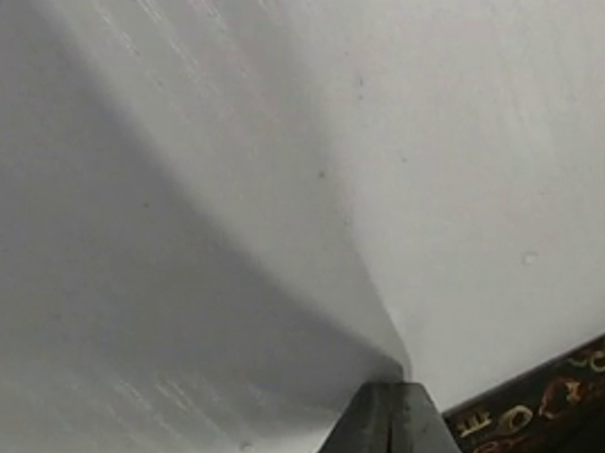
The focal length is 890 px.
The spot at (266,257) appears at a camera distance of 11.8 cm.
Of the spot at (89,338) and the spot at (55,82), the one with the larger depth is the spot at (89,338).
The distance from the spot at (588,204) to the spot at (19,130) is 8.1 cm.
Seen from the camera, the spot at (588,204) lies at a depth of 13.2 cm.
